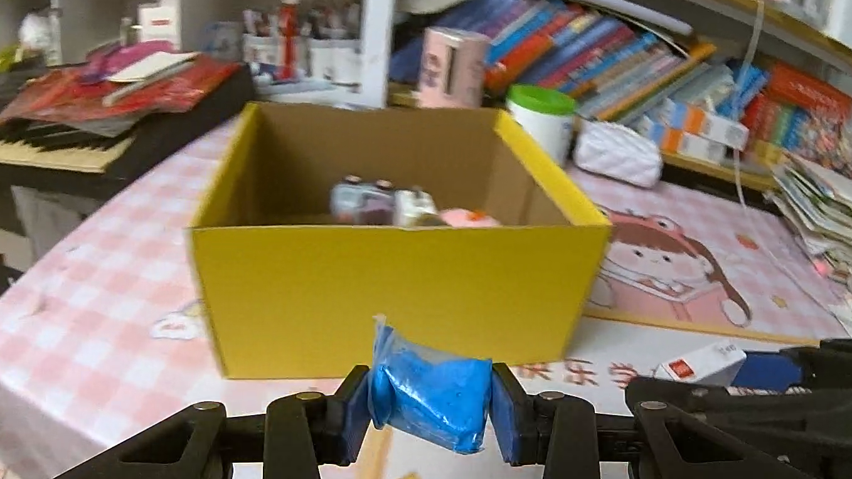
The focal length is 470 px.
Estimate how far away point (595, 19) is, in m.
0.64
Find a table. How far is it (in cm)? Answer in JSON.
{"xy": [88, 280], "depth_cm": 33.3}
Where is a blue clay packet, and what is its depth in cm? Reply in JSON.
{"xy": [428, 402], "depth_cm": 13.0}
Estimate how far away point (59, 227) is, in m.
0.99
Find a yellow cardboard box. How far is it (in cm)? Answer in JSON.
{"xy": [394, 287], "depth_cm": 25.9}
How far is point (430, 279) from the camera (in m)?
0.26
